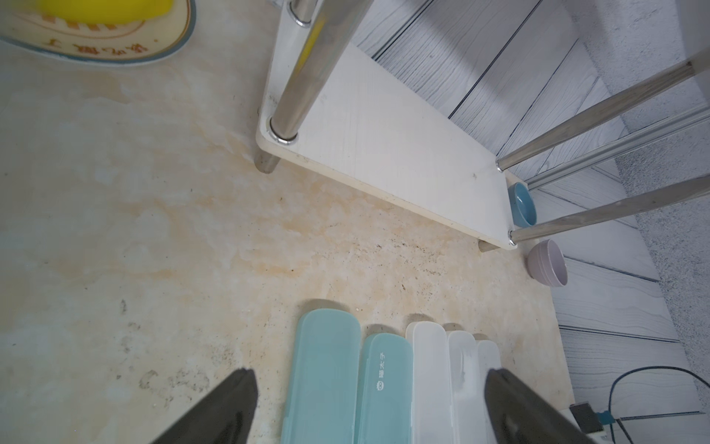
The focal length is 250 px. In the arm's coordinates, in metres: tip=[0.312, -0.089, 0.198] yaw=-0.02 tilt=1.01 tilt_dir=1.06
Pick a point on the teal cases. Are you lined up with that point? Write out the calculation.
Teal cases: pixel (326, 376)
Going straight down, the gripper lands at: (246, 355)
Error right in the image ≈ 0.077 m
Error up in the image ≈ -0.020 m
Image right, in the arm's axes = (cos(yaw), sin(yaw)) = (cos(-0.02), sin(-0.02)) = (1.000, -0.020)
Image up, in the arm's axes = (-sin(yaw), cos(yaw)) = (0.020, 1.000)
Move = error right * image right + error up * image up = 0.077 * (1.000, -0.020) + (-0.020) * (0.020, 1.000) = (0.077, -0.022) m
Goal = tip + move = (0.312, -0.089) + (0.077, -0.022) = (0.389, -0.111) m
Distance to move = sqrt(0.077^2 + (-0.022)^2) = 0.080 m
Lined up (within 0.02 m)? 0.080 >= 0.02, so no
